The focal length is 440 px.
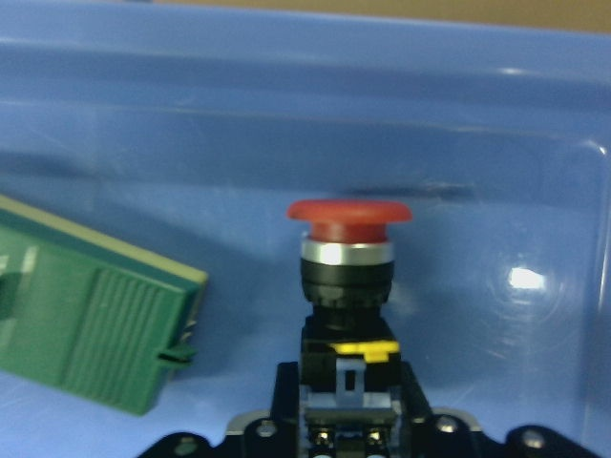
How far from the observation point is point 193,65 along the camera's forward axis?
0.428ft

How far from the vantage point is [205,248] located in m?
0.158

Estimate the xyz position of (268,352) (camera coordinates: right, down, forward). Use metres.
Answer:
(-0.014, 0.045, 0.162)

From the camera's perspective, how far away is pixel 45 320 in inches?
5.08

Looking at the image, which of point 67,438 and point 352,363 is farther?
point 67,438

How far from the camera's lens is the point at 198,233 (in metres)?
0.157

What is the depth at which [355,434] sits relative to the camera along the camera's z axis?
0.408 feet

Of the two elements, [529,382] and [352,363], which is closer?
[352,363]

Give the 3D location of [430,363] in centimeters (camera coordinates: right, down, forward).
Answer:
(4.5, 4.9, 16.4)

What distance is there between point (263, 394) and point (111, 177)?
0.312ft

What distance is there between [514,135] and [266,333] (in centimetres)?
11.2

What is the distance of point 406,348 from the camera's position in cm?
16.3

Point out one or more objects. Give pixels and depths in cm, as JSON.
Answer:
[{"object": "button", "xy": [348, 248], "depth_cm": 12.4}]

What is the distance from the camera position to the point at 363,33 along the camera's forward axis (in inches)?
4.93

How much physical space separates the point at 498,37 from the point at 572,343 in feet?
0.371

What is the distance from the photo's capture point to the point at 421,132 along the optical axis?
0.155m

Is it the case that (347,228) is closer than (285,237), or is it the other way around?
(347,228)

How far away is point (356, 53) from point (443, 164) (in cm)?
5.2
